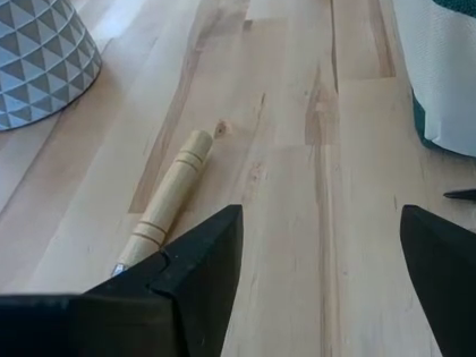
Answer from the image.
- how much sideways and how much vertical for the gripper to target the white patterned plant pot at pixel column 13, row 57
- Move 0.214m left and 0.033m up.
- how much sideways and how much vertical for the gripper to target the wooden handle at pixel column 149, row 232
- Move 0.085m left and 0.050m down.
